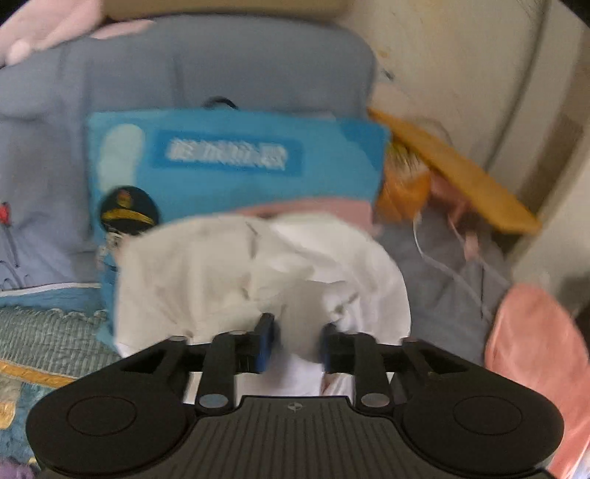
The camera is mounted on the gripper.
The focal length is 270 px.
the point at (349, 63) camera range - 12.9 inches
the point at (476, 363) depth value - 10.4 inches
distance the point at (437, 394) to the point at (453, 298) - 13.0 inches
